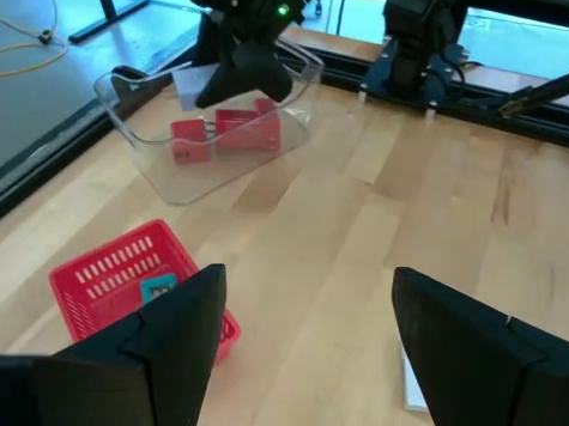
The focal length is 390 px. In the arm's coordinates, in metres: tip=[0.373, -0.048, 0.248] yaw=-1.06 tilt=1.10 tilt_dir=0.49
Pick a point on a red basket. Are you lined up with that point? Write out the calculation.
Red basket: at (94, 283)
Spot straight below the gripper: below the picture
Gap right in the picture ≈ -0.177 m
Gap up in the picture ≈ 0.147 m
Picture right, in the arm's axes = (cos(yaw), sin(yaw)) = (cos(-1.06), sin(-1.06)) = (0.489, -0.872)
Picture up, in the arm's axes = (-sin(yaw), cos(yaw)) = (0.872, 0.489)
Move = gap right × picture right + gap up × picture up = -0.177 × (0.489, -0.872) + 0.147 × (0.872, 0.489) = (0.042, 0.226) m
Target = tip + move = (0.373, -0.048) + (0.042, 0.226) = (0.415, 0.178) m
Distance to move = √(0.042² + 0.226²) = 0.230 m
Lined up (within 0.02 m)? 0.230 ≥ 0.02, so no
